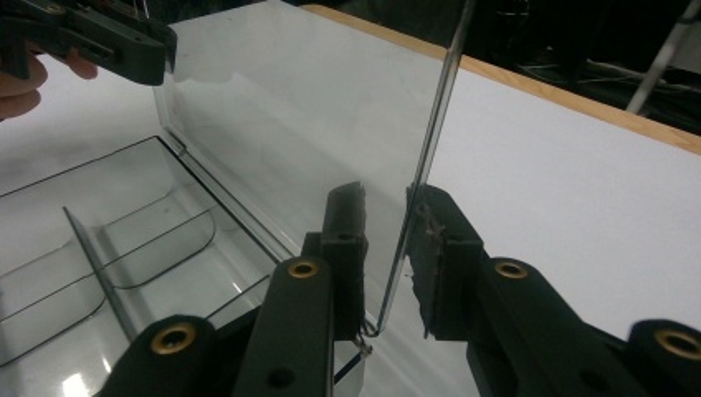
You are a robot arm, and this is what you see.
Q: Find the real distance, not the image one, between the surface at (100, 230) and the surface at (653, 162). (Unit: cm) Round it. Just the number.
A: 39
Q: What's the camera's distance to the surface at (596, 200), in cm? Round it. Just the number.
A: 24
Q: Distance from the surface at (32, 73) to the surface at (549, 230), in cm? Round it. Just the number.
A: 32
